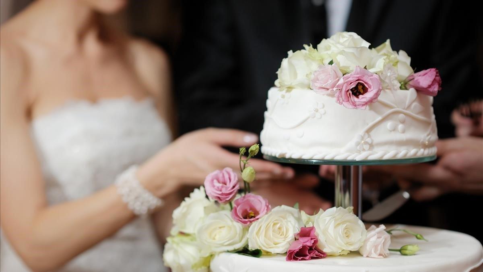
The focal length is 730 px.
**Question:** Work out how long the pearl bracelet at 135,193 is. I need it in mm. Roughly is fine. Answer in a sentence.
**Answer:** Measured along its longest side, the pearl bracelet at 135,193 is about 74 mm.

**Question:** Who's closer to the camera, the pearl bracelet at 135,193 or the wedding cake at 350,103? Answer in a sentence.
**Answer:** Of the pearl bracelet at 135,193 and the wedding cake at 350,103, the lower depth value goes to the wedding cake.

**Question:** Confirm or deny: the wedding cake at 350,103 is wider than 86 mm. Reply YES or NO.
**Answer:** YES.

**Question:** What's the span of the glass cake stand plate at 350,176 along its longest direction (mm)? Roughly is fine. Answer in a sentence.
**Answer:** End to end, the glass cake stand plate at 350,176 spans about 216 mm.

